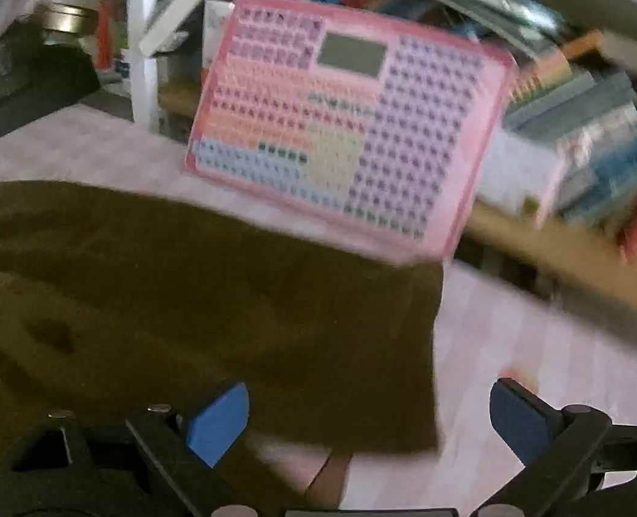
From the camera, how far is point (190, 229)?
0.404 meters

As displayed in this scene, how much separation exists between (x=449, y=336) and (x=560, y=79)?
26.7cm

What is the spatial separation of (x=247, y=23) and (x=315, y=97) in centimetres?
12.5

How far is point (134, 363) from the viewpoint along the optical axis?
276mm

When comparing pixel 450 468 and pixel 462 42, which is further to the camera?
pixel 462 42

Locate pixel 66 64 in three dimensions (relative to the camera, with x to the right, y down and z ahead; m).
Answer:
(-0.433, -0.328, 0.631)

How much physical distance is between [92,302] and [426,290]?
26.6 cm

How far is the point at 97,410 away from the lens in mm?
258

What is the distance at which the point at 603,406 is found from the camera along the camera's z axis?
30.8 centimetres

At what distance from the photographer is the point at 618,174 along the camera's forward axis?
1.214ft

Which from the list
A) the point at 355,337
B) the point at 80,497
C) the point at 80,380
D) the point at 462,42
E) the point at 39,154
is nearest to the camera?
the point at 80,497

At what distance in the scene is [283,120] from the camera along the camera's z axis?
0.453 metres

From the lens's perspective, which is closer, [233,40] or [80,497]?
[80,497]

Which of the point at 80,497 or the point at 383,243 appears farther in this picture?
the point at 383,243

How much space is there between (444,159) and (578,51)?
175 mm

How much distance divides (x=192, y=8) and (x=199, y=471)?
0.522 m

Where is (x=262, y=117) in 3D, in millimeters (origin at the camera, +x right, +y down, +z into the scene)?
(-60, -149, 461)

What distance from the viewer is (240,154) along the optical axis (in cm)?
47.6

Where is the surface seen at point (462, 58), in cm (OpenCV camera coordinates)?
(12.9, -18.8, 37.8)

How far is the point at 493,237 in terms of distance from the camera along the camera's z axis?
41.2cm

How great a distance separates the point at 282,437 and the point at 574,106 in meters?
0.383

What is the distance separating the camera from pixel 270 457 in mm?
271

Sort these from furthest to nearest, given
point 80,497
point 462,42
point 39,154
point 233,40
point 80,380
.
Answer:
point 39,154 > point 233,40 > point 462,42 > point 80,380 > point 80,497
